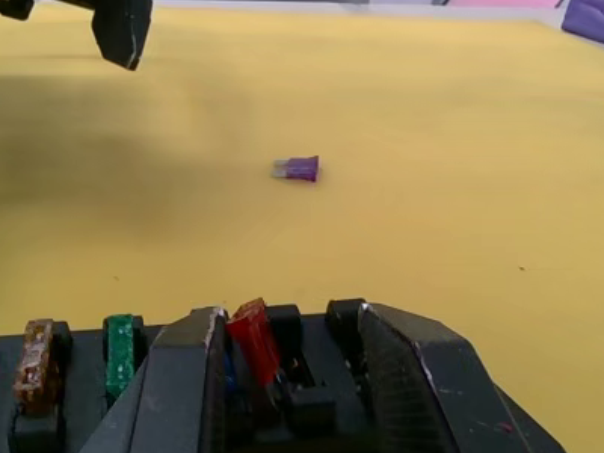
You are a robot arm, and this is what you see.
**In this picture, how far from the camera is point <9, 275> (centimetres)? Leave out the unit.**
16.2

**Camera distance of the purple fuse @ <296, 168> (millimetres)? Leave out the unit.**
235

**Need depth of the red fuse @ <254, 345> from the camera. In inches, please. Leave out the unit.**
4.1

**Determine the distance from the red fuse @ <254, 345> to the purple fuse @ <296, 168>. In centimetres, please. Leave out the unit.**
13.7

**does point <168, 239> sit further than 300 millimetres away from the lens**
No.

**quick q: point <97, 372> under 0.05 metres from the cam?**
No.

